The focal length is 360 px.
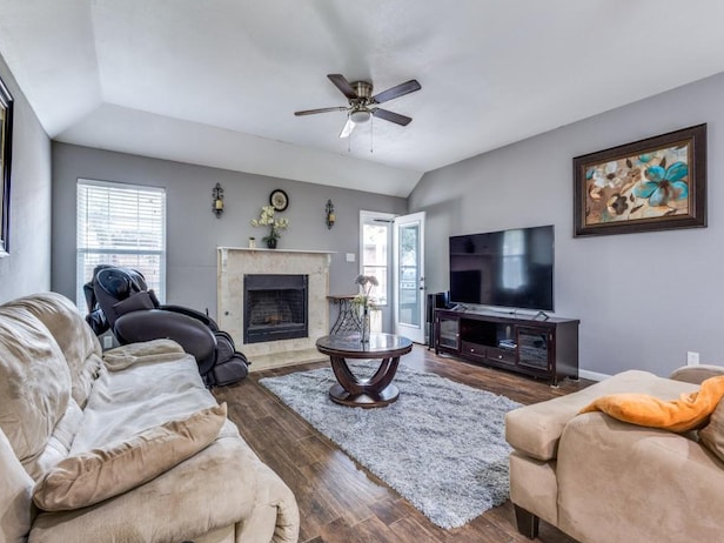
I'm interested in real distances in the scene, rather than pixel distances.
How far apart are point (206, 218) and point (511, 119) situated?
378cm

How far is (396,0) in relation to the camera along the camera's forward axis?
2158 mm

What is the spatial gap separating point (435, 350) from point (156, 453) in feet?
14.2

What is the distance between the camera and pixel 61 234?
377 centimetres

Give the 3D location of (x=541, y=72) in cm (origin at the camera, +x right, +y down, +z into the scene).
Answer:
(146, -163, 296)

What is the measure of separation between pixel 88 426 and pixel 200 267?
3.24m

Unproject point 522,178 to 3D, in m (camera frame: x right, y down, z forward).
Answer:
(1.96, -1.14, 4.42)

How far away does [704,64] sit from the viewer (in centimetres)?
286

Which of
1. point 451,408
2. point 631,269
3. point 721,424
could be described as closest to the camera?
point 721,424

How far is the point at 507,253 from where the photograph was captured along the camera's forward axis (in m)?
4.30

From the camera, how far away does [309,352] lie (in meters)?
4.98

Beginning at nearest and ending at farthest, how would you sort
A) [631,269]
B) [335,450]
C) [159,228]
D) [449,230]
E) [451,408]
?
[335,450] < [451,408] < [631,269] < [159,228] < [449,230]

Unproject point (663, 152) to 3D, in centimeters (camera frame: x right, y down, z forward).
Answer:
(270, -107, 325)

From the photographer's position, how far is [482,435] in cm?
242

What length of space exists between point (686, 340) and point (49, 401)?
4341 mm

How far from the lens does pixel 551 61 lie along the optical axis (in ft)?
9.21

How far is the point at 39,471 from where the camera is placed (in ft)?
3.39

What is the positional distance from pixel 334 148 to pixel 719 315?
4278 mm

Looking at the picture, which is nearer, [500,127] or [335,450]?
[335,450]

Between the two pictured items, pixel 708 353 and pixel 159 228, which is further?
pixel 159 228

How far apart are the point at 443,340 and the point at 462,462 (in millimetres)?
2760

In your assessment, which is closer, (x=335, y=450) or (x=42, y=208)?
(x=335, y=450)

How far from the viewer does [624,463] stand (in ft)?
3.90
